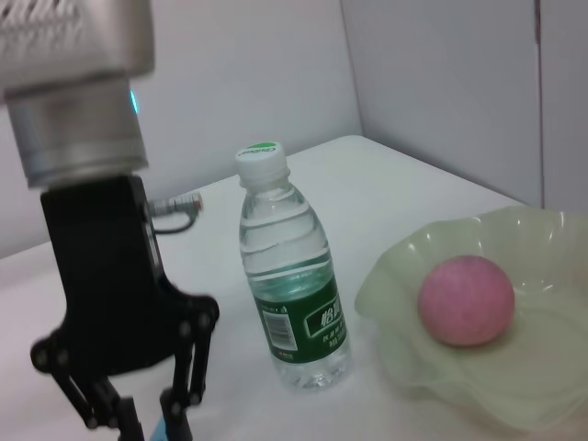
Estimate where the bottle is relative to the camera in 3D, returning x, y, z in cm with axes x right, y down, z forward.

-0.7, 4.8, 36.5

